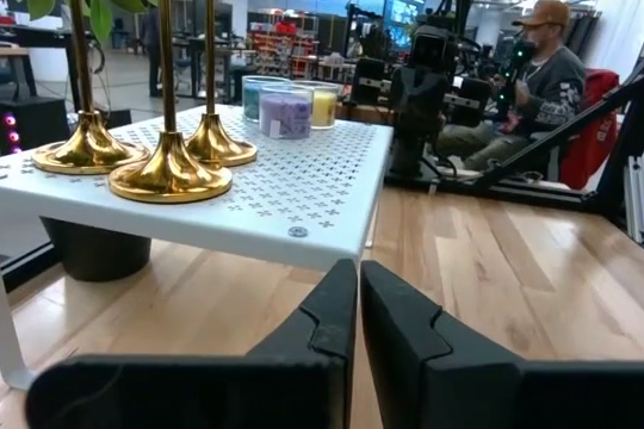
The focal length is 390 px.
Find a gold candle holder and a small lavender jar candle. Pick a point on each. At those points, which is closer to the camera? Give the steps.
Gold candle holder: pixel (92, 154), depth ≈ 23.7 cm
Small lavender jar candle: pixel (286, 99), depth ≈ 34.8 cm
Depths: 23.7 < 34.8
Closer to the camera: gold candle holder
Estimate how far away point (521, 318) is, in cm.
39.8
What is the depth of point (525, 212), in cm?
68.2
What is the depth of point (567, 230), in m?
0.622
